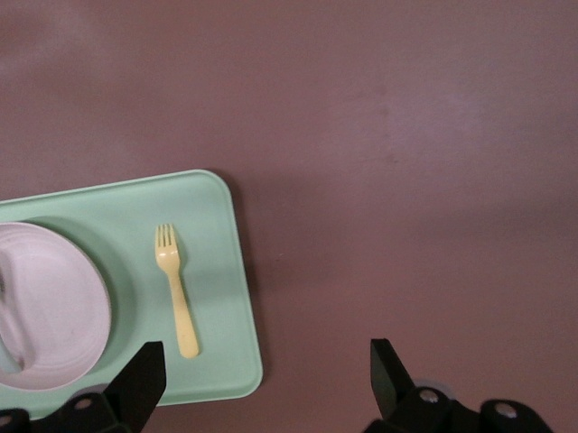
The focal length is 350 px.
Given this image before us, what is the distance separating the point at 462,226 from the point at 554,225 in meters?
0.10

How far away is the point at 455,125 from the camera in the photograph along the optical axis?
353 millimetres

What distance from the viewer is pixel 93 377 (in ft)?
1.38

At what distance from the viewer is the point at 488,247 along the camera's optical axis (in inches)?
14.69

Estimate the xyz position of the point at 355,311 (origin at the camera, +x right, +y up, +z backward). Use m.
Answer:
(0.072, -0.106, -0.393)

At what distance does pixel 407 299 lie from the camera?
1.272 feet

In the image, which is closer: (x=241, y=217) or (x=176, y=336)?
(x=241, y=217)

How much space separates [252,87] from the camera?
35.7cm

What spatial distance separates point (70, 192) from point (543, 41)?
1.661 feet

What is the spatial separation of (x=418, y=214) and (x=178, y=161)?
0.860ft

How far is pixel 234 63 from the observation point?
1.159 ft

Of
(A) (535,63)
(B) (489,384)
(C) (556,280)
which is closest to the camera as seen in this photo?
(A) (535,63)

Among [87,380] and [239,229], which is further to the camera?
[87,380]

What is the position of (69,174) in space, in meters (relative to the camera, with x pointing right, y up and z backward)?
(-0.244, 0.048, -0.382)

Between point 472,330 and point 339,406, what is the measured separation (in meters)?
0.18

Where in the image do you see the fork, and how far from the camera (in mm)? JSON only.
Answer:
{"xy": [176, 288], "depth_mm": 392}

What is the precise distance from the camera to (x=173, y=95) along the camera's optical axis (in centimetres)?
36.2

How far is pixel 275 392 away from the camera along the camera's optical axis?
1.365 ft
